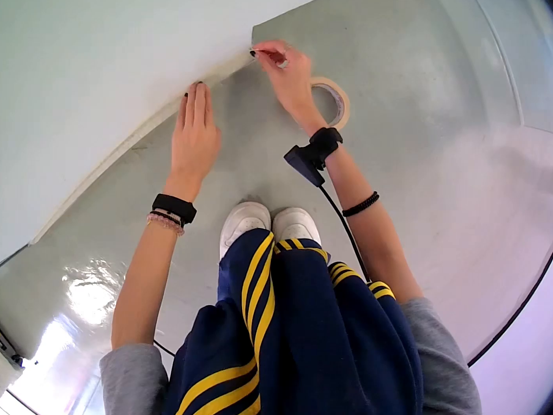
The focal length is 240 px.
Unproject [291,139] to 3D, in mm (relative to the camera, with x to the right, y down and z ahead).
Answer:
(29, -124, 434)

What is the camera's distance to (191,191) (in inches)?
13.30

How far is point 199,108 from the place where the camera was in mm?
319

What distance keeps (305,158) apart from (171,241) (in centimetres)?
22.0

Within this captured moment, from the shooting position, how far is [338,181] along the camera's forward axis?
33.0 cm

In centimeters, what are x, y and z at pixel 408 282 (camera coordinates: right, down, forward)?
(16.3, 8.9, 25.0)

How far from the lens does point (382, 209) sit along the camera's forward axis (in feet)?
0.967

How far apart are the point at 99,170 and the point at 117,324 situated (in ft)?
0.957

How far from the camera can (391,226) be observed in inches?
11.31

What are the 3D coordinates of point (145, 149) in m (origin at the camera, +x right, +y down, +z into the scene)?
(-0.247, -0.111, 0.403)

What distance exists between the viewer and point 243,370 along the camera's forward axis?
0.588 feet

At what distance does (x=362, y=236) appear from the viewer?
0.314 meters

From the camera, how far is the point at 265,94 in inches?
15.75

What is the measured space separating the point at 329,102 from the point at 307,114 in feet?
0.465

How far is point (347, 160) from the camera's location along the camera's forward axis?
1.043 ft
